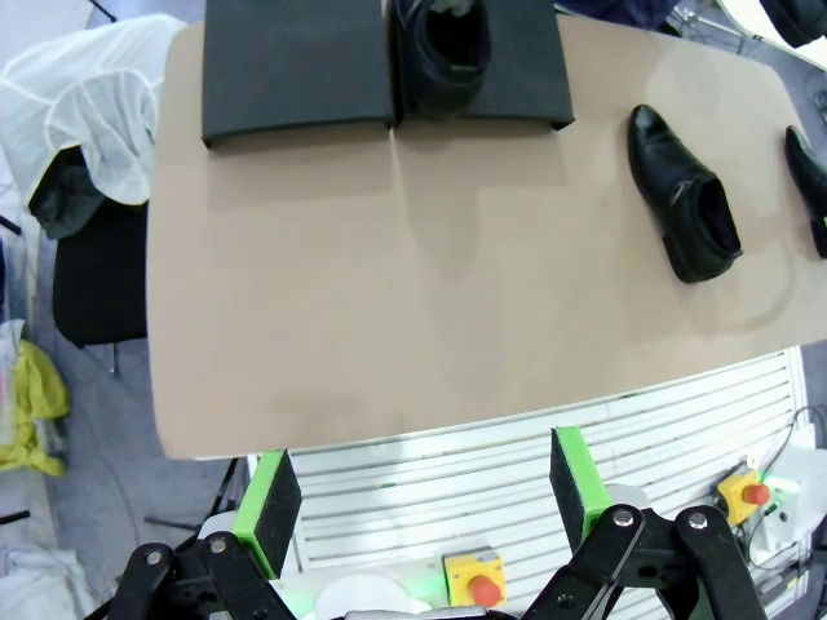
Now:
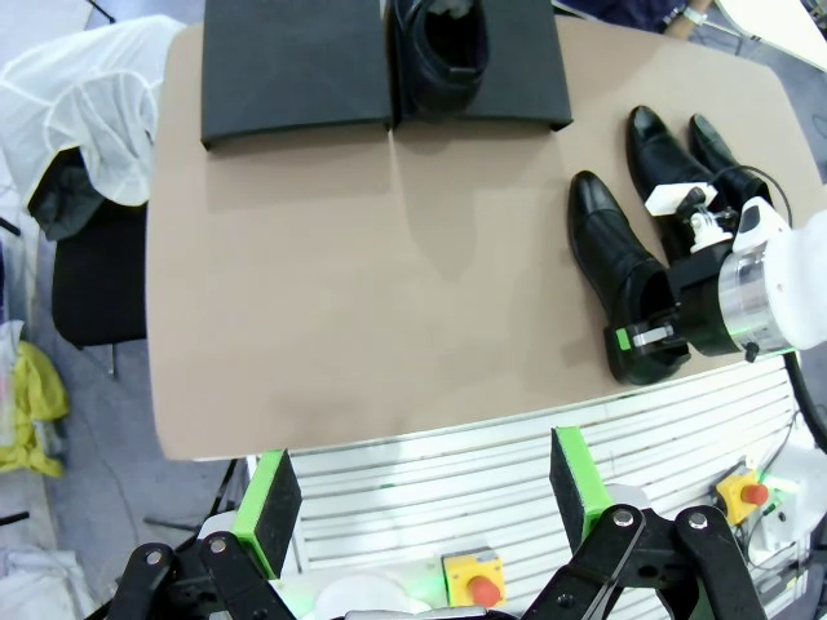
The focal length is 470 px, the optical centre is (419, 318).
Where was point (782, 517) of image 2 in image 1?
[783, 517]
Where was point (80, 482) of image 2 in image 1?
[81, 481]
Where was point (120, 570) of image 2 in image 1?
[121, 569]
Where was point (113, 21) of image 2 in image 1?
[114, 20]
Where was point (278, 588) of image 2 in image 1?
[278, 588]
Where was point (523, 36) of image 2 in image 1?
[525, 35]
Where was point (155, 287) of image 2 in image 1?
[156, 286]
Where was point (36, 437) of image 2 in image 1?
[37, 436]
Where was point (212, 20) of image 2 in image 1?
[213, 18]
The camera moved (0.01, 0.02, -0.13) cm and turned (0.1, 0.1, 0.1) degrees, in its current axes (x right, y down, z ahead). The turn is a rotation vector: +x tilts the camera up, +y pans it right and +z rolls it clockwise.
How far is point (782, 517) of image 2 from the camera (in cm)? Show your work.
Match in image 1: (783, 517)
Lens distortion: too large to triangulate
Estimated depth ≈ 63.6 cm
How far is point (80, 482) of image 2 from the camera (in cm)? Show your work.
Match in image 1: (81, 481)
Lens distortion: too large to triangulate
Estimated depth ≈ 116.3 cm
